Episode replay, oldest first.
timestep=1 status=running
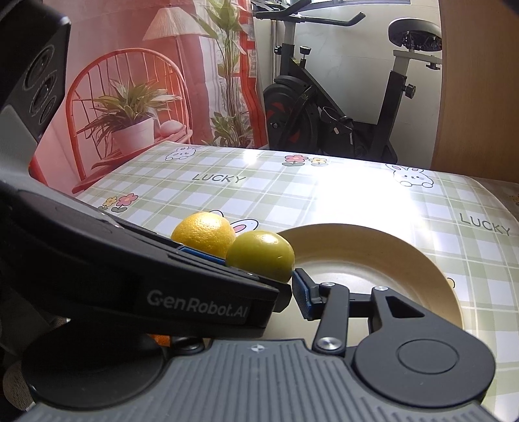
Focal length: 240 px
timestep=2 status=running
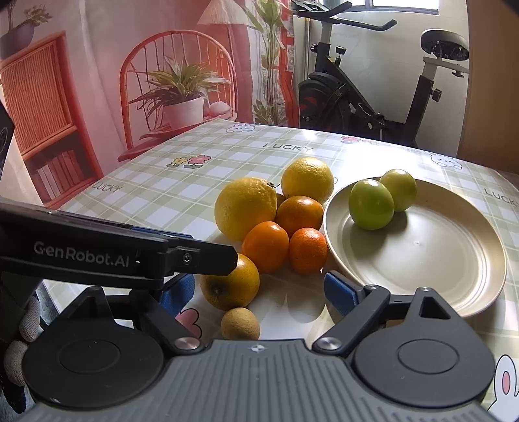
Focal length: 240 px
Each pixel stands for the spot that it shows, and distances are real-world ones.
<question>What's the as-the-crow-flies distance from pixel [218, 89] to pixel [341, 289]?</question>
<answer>Estimated: 0.786 meters.</answer>
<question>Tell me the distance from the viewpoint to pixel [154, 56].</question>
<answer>I'd say 0.546 meters.</answer>
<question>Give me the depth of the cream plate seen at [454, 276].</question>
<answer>Somewhere near 0.155 meters.</answer>
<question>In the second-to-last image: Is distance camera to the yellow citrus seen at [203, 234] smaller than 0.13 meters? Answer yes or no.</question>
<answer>no</answer>
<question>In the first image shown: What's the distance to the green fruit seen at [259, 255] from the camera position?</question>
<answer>I'd say 0.134 meters.</answer>
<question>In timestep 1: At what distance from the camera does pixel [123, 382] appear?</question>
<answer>I'd estimate 0.037 meters.</answer>
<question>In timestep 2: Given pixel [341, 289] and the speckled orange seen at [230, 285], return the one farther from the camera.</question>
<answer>The farther one is the speckled orange seen at [230, 285].</answer>
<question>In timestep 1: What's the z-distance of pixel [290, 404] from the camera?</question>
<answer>Looks like 0.036 meters.</answer>
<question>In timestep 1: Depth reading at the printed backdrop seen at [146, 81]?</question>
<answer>Its depth is about 0.594 meters.</answer>
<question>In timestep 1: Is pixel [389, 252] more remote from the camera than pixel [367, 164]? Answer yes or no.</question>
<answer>no</answer>
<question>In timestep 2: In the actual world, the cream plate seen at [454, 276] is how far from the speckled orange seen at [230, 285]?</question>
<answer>The distance is about 0.190 meters.</answer>
